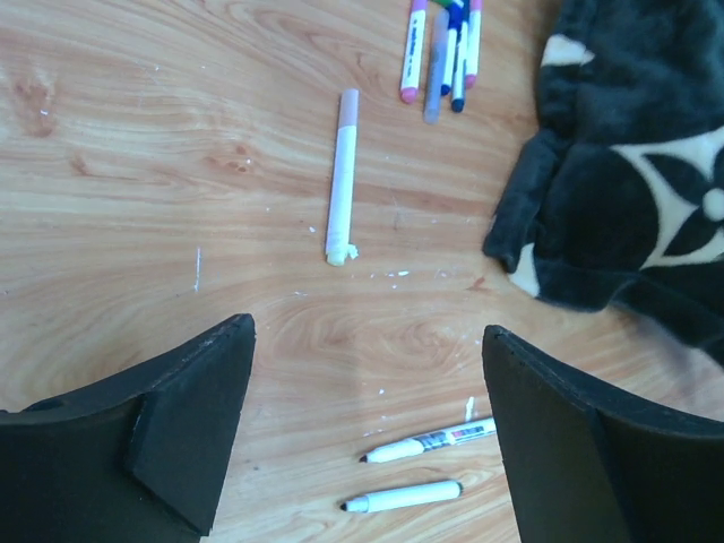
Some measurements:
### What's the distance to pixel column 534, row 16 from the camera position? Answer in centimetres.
52

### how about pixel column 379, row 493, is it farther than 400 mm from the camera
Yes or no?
no

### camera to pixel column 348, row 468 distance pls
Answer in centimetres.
23

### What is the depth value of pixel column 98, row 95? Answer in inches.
8

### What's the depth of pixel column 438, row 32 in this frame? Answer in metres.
0.38

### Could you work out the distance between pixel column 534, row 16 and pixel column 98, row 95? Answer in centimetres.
51

